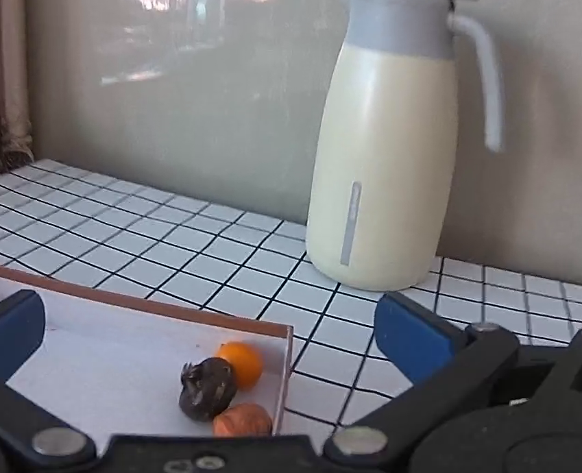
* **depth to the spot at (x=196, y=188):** 68 centimeters
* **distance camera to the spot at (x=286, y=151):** 62 centimeters
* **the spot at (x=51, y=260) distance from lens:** 46 centimeters
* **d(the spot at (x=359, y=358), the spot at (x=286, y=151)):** 30 centimeters
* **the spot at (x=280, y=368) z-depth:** 35 centimeters
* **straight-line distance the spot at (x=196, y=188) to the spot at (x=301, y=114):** 18 centimeters
